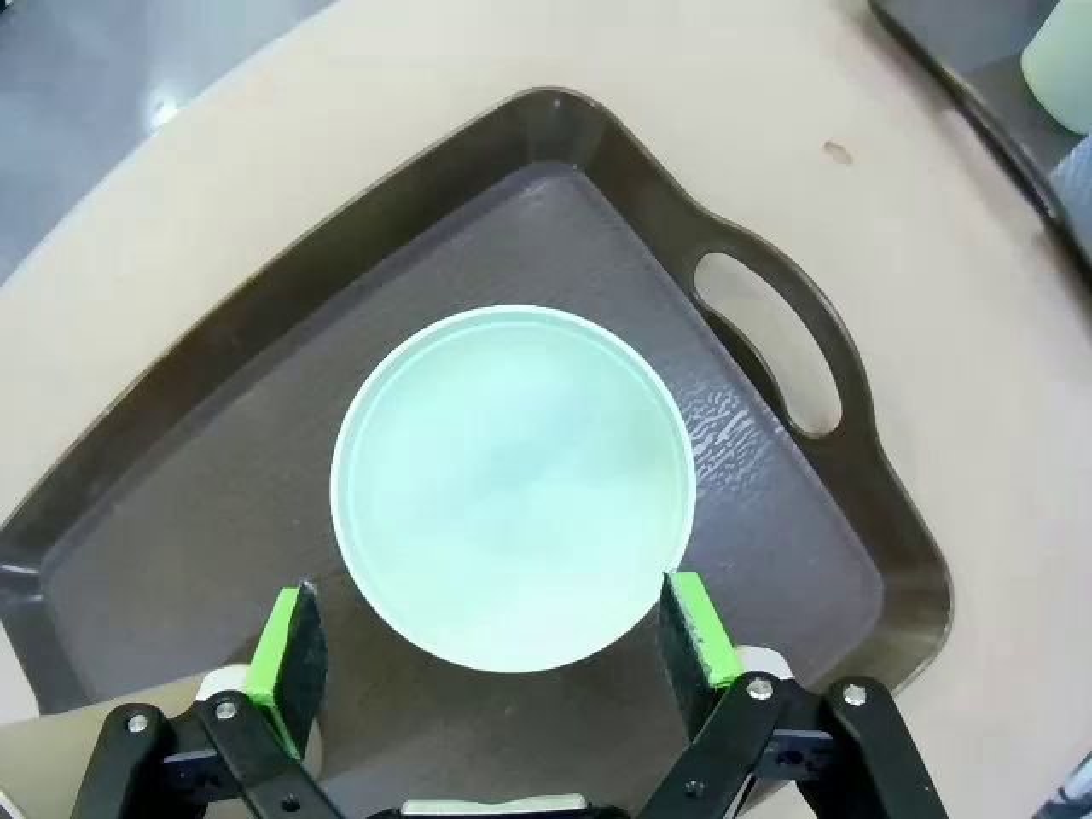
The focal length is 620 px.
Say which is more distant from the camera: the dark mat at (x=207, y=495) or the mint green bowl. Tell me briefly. Farther: the dark mat
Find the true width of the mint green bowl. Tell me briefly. Around 11.3 cm across.
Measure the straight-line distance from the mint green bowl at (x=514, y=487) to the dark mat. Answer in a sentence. That's roughly 15.1 cm.
